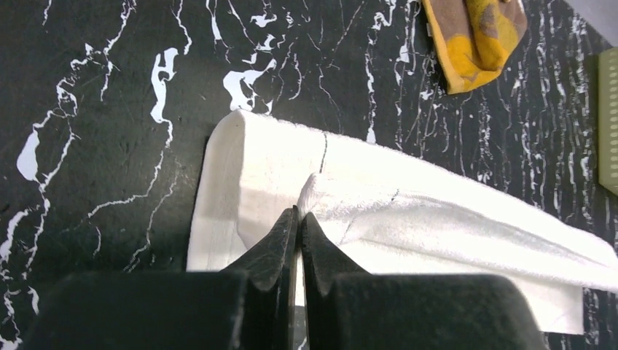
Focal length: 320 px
What's the 3D distance the surface at (25, 255) to the surface at (181, 238)? -> 7.7 centimetres.
What's the 3D distance the surface at (200, 74) to the surface at (168, 52)? -> 2.4 centimetres.
What's the 3D distance the surface at (517, 173) to the surface at (472, 135)? -> 10.7 centimetres.
The surface at (76, 25) — depth? -> 18.2 centimetres.
For this photo, is the surface at (517, 173) or the surface at (181, 238) closer to the camera? -> The surface at (181, 238).
What depth would a depth sensor at the camera report for the surface at (168, 52)? -> 20.7 centimetres.
I'm trying to figure out if the surface at (472, 135) or the surface at (25, 255) is closer to the camera. Which? -> The surface at (25, 255).
